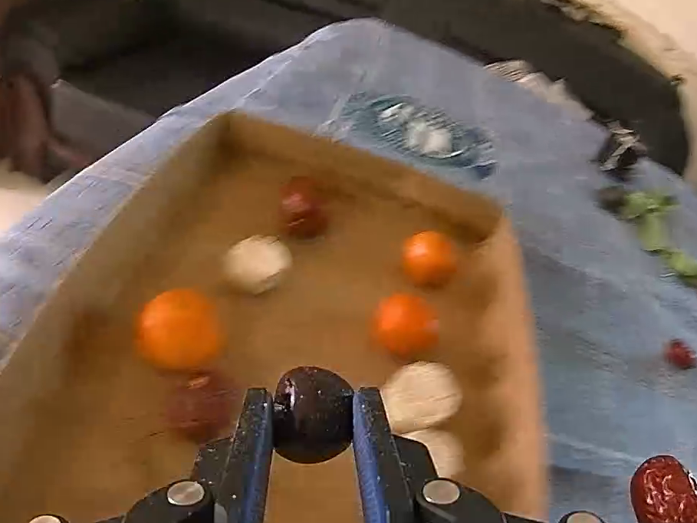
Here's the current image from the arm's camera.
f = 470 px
Would a gripper starting at the right edge of the image have more or less risk of hitting the blue cloth located at (x=603, y=384) than one at the left edge?

More

If a spotlight crossed the photo starting at the left edge, would it light the blue cloth located at (x=603, y=384) before or after lighting the centre?

After

